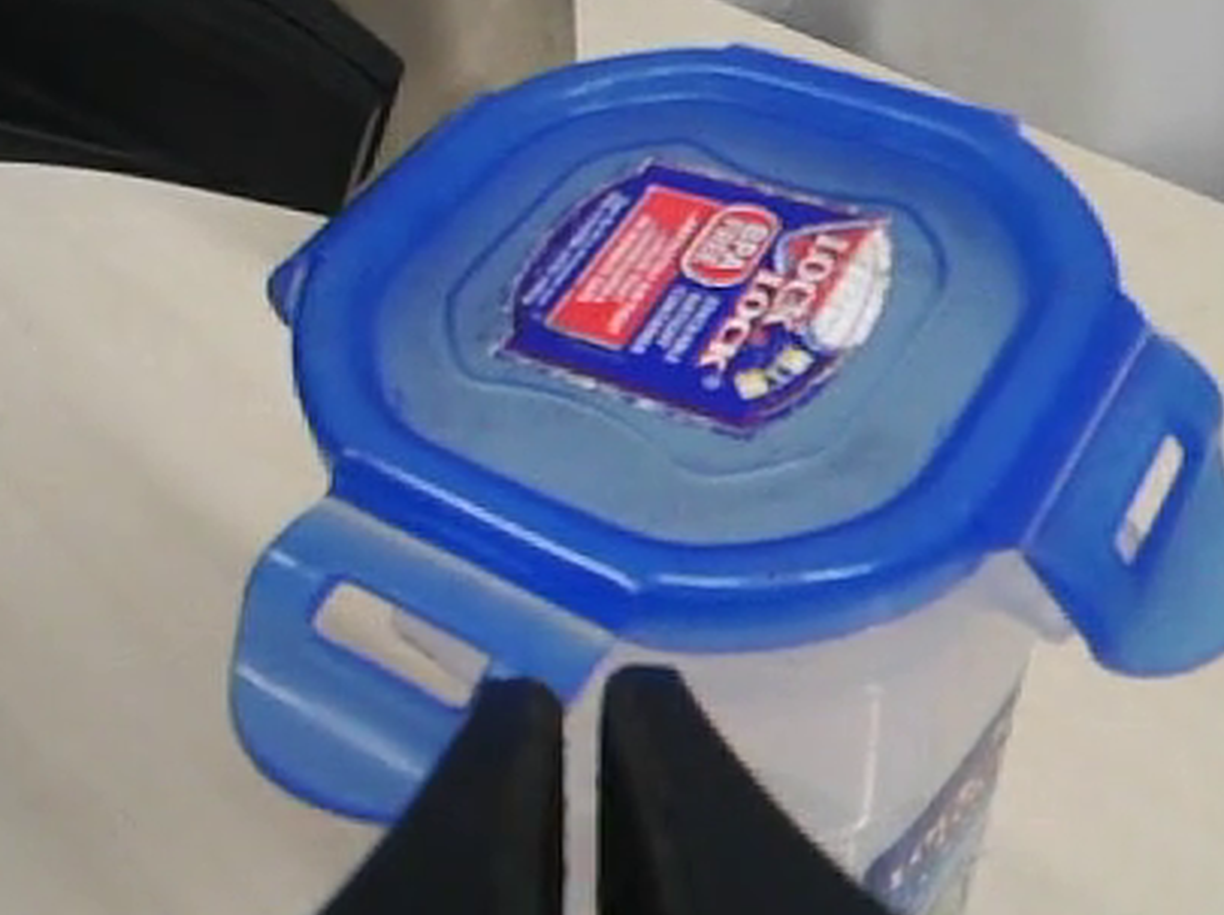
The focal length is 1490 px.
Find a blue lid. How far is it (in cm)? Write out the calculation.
Pixel: (708, 345)
Endpoints: (298, 370), (1187, 357)
Apparent size = √((1187 - 298)² + (370 - 357)²) = 889 px
Real size ≈ 9.1 cm
Distance = focal length × real size / apparent size = 1490 × 9.1 / 889 = 15.3 cm
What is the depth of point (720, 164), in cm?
17.2
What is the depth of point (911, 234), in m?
0.158
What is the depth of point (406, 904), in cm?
8.0
